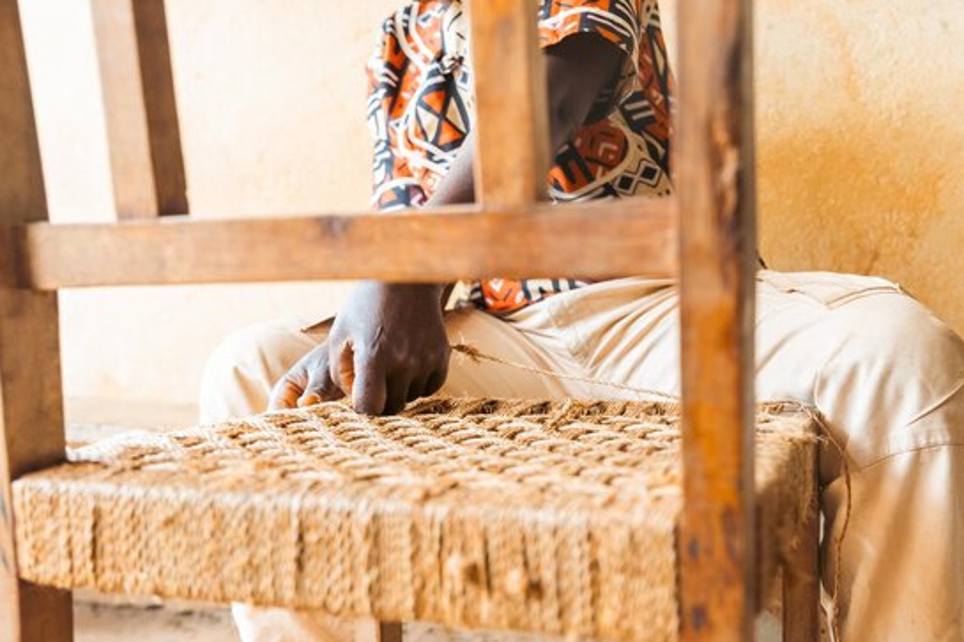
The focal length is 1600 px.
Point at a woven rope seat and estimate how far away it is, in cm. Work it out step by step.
Pixel: (404, 512)
Edges: (22, 519), (807, 504)
Span in the image = √((807 − 22)² + (519 − 504)²) = 785 px
Physical span ≈ 52.0 cm
Depth = focal length × physical span ÷ span in the image = 1600 × 52.0 ÷ 785 = 106.0 cm
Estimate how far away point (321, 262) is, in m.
1.02
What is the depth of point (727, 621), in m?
0.96
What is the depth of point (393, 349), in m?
1.40
